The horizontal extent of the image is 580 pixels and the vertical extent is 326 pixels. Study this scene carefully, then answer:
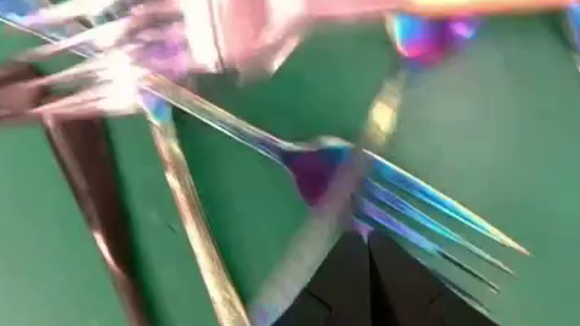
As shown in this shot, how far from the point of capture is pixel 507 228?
147 mm

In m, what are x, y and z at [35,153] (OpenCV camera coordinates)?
(-0.085, -0.003, 0.160)

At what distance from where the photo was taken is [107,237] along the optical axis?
6.18 inches

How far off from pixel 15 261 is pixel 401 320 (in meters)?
0.149

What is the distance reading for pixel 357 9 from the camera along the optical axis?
0.450 ft

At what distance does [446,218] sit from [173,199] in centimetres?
8.9

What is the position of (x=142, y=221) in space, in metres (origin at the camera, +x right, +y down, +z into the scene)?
(-0.049, 0.020, 0.157)

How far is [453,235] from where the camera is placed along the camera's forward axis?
14.8cm

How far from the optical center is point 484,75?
0.144 meters

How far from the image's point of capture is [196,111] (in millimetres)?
152

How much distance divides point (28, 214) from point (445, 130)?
14.2 centimetres

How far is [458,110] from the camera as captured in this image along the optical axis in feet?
0.476

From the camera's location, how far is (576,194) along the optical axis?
144mm

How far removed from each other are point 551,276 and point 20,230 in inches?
7.02

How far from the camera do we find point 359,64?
0.146 m

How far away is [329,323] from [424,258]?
9.5cm

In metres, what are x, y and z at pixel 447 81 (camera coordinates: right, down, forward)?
(0.049, -0.025, 0.145)

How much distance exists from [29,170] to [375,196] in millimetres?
116
